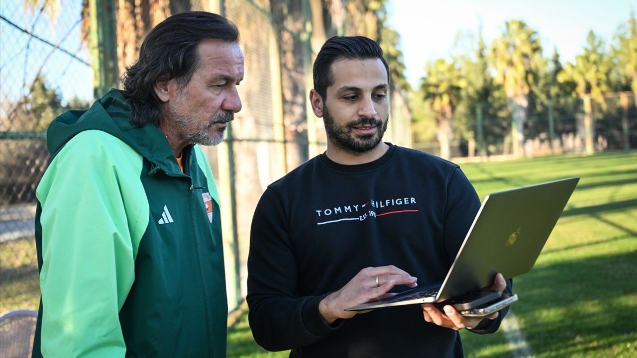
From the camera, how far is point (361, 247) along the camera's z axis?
8.73 feet

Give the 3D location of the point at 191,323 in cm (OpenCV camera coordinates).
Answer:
(-43, 49, 237)

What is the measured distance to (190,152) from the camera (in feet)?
8.75

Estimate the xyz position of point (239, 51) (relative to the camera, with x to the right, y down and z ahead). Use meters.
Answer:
(-0.30, -0.47, 2.61)

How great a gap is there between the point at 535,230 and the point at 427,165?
1.60ft

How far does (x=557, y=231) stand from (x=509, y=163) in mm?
30900

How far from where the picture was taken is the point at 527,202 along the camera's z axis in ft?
7.42

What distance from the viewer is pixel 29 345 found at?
10.4 ft

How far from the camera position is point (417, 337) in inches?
103

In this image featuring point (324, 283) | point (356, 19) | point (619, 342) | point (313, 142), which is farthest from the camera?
point (356, 19)

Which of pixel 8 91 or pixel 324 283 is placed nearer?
pixel 324 283

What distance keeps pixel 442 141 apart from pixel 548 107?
38.9ft

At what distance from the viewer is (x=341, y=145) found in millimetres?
2791

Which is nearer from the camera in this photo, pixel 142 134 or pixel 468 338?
pixel 142 134

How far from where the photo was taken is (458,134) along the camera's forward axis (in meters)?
74.2

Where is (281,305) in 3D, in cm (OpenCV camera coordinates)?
(-14, 48, 263)

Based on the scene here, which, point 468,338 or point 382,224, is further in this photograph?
point 468,338

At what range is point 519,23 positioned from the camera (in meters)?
62.3

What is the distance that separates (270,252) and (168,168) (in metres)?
0.60

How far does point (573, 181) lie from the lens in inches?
98.5

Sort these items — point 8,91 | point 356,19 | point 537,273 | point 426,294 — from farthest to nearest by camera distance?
point 356,19
point 537,273
point 8,91
point 426,294

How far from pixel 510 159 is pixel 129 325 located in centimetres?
5281

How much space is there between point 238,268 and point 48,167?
544 centimetres
